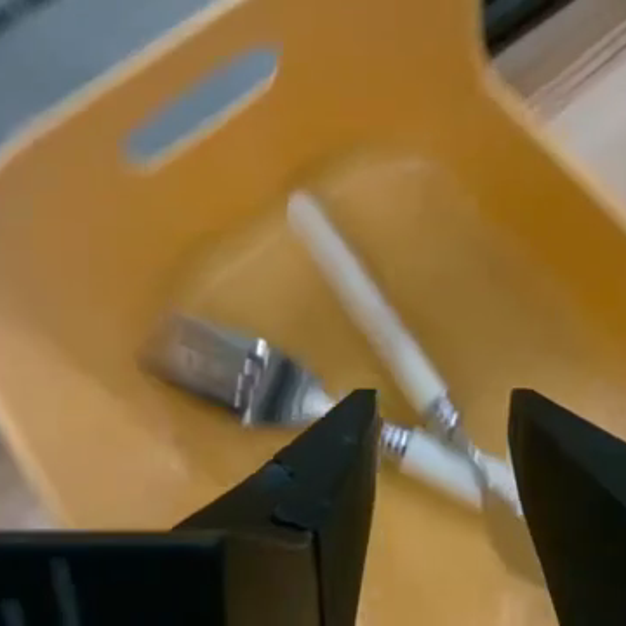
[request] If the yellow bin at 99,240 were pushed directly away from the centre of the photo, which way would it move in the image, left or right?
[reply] left
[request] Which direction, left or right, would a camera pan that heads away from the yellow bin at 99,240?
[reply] right
